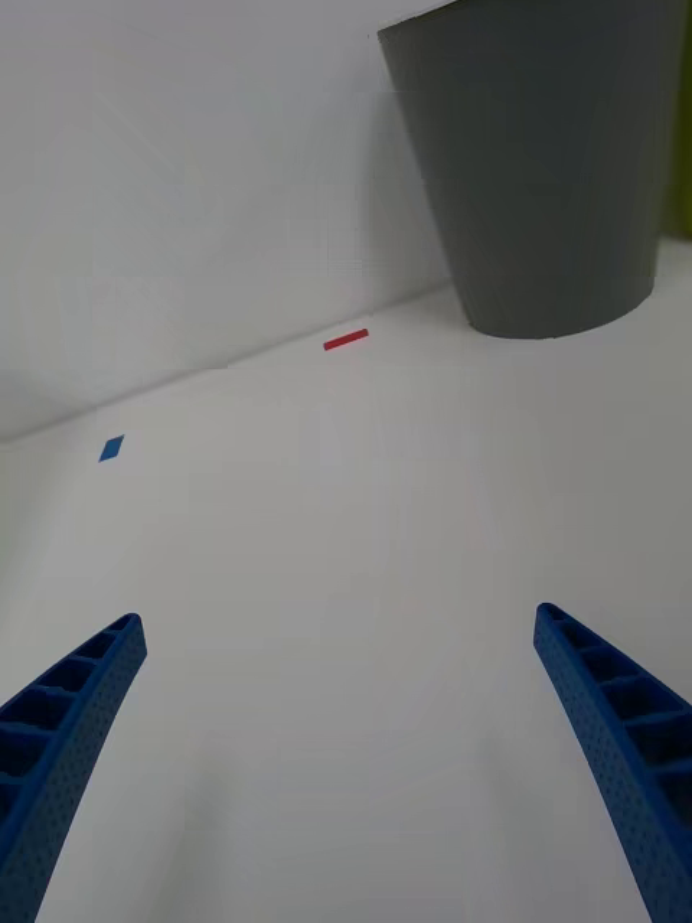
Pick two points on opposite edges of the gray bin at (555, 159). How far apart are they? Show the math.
Real size ≈ 17.1 cm
Edge pixels: (420, 170), (668, 170)
Apparent size = 668 - 420 = 248 px
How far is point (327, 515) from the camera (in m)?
0.356
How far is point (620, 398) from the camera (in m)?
0.359
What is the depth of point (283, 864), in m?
0.202
